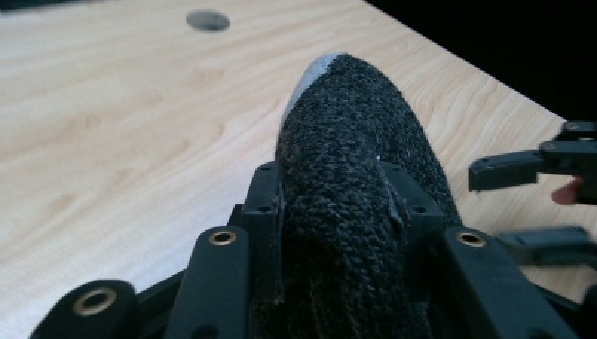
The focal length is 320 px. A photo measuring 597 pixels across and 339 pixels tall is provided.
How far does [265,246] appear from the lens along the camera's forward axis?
77 mm

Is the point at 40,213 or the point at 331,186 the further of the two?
the point at 40,213

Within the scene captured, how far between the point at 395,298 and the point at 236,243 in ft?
0.123

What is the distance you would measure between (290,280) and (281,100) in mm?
322

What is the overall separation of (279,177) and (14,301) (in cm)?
17.5

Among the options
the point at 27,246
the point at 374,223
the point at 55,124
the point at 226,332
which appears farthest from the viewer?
the point at 55,124

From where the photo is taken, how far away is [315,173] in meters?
0.087

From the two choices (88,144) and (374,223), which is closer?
(374,223)

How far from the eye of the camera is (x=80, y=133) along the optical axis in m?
0.278

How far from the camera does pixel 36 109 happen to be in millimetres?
268

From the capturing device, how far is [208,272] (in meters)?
0.061

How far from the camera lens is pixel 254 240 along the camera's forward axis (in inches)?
3.01

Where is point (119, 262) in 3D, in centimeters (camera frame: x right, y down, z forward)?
(-12.1, 6.3, 21.6)

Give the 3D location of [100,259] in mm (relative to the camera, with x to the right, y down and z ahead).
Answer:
(-131, 59, 210)

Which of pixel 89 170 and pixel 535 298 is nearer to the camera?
pixel 535 298

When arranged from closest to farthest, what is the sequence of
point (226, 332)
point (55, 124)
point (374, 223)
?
point (226, 332)
point (374, 223)
point (55, 124)

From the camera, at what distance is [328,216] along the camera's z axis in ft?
0.252

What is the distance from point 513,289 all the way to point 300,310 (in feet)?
0.151

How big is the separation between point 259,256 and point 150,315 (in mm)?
25

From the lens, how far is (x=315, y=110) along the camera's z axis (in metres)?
0.114

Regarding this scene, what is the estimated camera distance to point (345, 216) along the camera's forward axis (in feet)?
0.252

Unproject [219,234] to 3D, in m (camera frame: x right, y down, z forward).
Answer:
(-0.018, 0.015, 0.073)

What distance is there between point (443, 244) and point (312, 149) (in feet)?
0.140
